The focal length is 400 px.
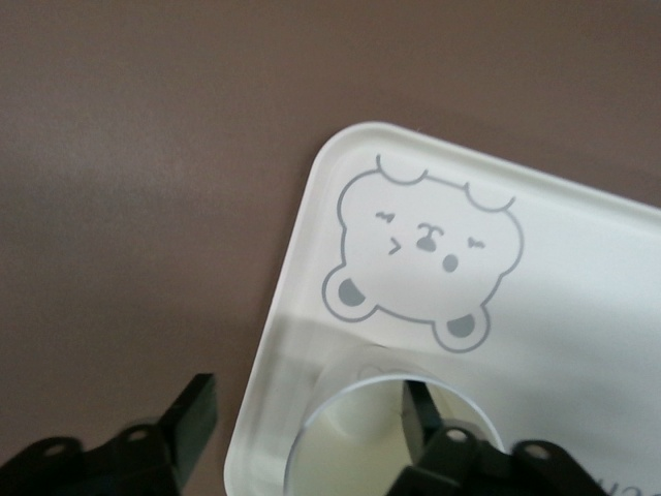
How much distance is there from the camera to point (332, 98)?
214 millimetres

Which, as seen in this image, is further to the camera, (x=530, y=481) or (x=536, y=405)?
(x=536, y=405)

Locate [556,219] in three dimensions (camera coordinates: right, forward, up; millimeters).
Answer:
(119, 213, 18)

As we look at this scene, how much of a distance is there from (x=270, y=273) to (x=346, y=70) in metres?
0.12

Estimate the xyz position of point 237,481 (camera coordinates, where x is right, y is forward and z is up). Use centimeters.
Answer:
(-5.0, 20.6, -11.9)

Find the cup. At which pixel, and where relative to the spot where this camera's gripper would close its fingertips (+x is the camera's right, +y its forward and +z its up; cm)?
[356, 444], offset (2.2, 4.3, -3.8)

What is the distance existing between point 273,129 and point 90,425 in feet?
0.61

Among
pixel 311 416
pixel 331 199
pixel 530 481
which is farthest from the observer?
pixel 331 199

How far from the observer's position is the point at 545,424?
8.52 inches

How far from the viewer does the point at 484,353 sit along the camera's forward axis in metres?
0.21

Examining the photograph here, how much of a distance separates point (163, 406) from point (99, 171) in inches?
5.15

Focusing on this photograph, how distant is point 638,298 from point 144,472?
0.25 m

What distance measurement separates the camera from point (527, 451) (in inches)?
4.09

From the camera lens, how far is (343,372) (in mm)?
180

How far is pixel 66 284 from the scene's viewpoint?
0.698 ft

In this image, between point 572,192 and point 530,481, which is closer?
point 530,481

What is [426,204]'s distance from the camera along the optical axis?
0.689 feet

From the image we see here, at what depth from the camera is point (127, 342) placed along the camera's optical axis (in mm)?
214
